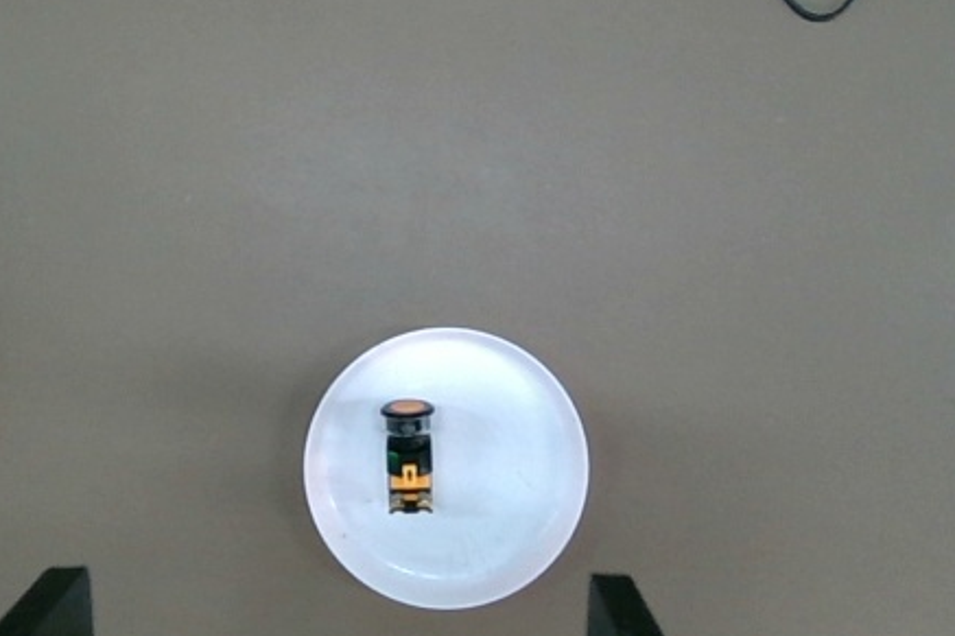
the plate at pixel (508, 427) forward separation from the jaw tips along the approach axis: 15 in.
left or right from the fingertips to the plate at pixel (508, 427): Right.
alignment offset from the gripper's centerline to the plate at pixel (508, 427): 3 in right, then 3 in down.
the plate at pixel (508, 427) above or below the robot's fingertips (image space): Above.
